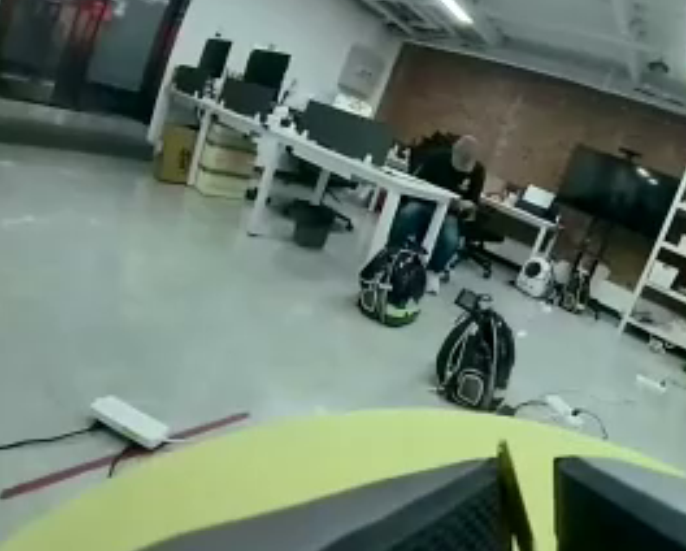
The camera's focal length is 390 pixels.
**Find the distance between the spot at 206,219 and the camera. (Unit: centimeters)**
Close to 294.7 cm.

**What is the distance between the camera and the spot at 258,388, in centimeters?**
I'd estimate 144.3 cm.

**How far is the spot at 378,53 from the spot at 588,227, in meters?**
Roughly 3.718 m.

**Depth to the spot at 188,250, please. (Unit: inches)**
That's 93.5 in.

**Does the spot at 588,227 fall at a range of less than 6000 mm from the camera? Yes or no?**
Yes

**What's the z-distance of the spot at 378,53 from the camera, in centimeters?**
It's 507.7 cm away.

